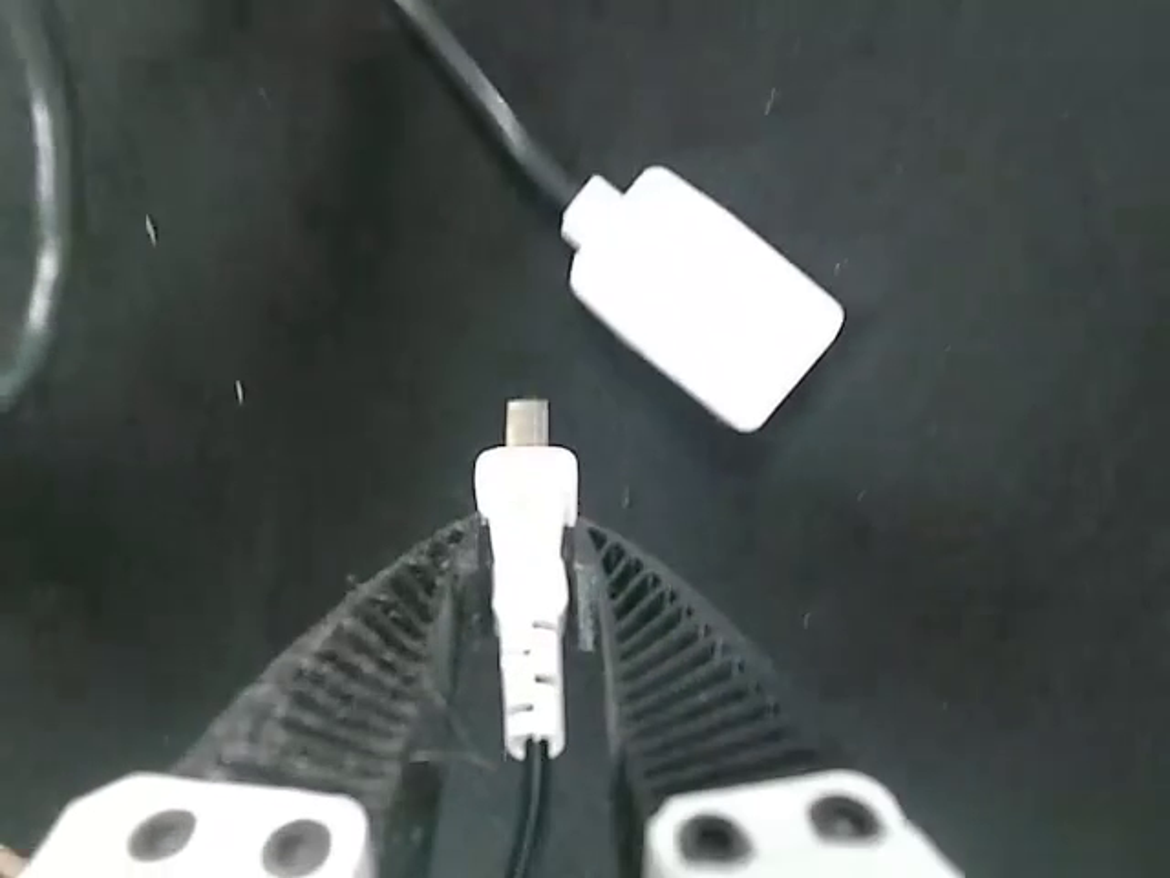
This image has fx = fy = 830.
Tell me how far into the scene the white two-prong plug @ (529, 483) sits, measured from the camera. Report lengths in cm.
From the viewpoint of this photo, the white two-prong plug @ (529, 483) is 12.6 centimeters away.
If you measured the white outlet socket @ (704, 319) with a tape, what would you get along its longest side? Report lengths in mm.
The actual length of the white outlet socket @ (704, 319) is close to 57 millimeters.
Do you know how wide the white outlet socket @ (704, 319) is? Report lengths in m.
To grasp the white outlet socket @ (704, 319), the gripper must open about 0.032 meters.
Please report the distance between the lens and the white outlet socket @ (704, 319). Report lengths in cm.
The white outlet socket @ (704, 319) appears at a camera distance of 15.8 centimeters.
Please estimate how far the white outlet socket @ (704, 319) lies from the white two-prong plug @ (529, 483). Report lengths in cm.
Taking depth into account, the white outlet socket @ (704, 319) and the white two-prong plug @ (529, 483) are 5.4 centimeters apart.
